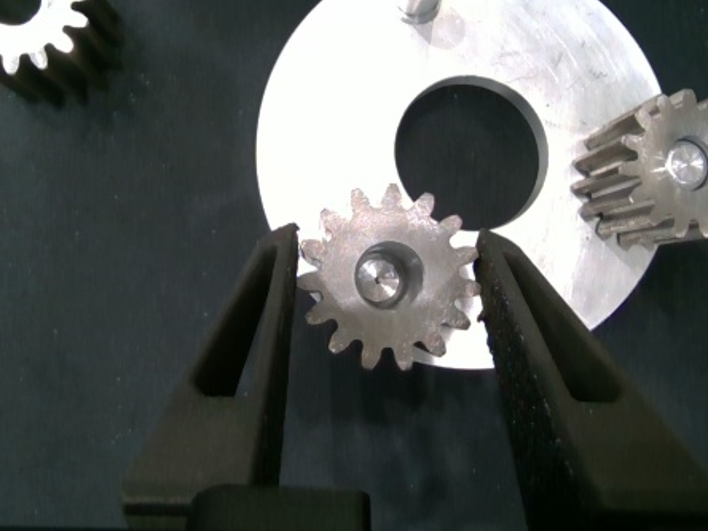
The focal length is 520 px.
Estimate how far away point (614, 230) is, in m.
0.158
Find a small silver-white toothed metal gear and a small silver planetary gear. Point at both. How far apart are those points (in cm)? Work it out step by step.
Small silver-white toothed metal gear: pixel (667, 169), depth: about 14.3 cm
Small silver planetary gear: pixel (40, 21), depth: about 13.9 cm
Gap in the image plane: about 17.6 cm
Depth gap = 14.3 - 13.9 = 0.4 cm
Straight-line distance = sqrt(gap in the image plane^2 + depth gap^2) = sqrt(17.6^2 + 0.4^2) = 17.6 cm
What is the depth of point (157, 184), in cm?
16.2
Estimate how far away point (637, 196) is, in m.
0.143
